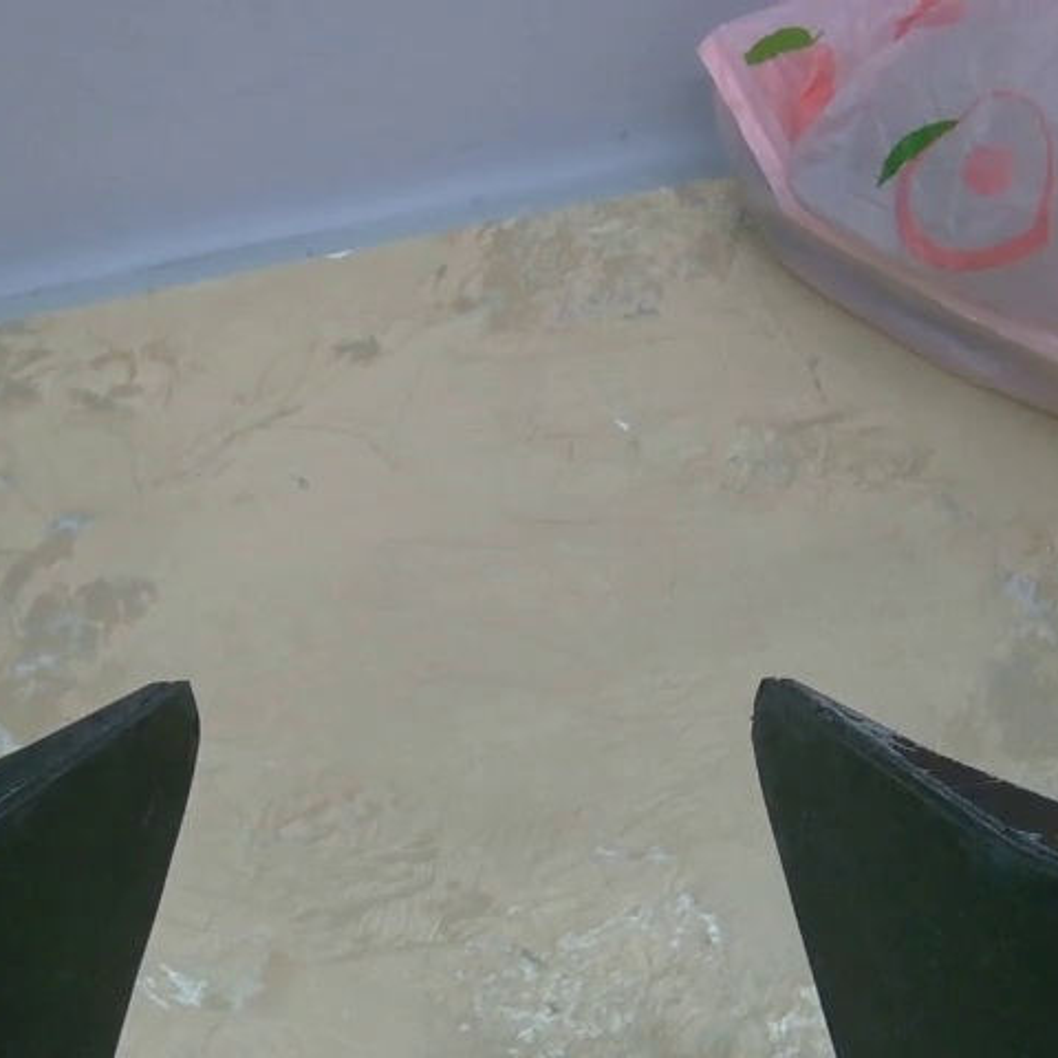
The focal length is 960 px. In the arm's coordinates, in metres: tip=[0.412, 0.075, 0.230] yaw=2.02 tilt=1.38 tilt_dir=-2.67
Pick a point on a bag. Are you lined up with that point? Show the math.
Bag: at (1052, 221)
Where the gripper would land if lowered straight down: (572, 950)
Gap right in the picture ≈ 0.180 m
Gap up in the picture ≈ 0.202 m
Picture right, in the arm's axes = (cos(yaw), sin(yaw)) = (cos(2.02), sin(2.02)) = (-0.434, 0.901)
Picture up, in the arm's axes = (-sin(yaw), cos(yaw)) = (-0.901, -0.434)
Move = gap right * picture right + gap up * picture up = 0.180 * (-0.434, 0.901) + 0.202 * (-0.901, -0.434) = (-0.260, 0.075) m
Goal = tip + move = (0.412, 0.075) + (-0.260, 0.075) = (0.152, 0.150) m
Length of the move = sqrt((-0.260)^2 + 0.075^2) = 0.271 m
Lined up (within 0.02 m)? 0.271 >= 0.02, so no
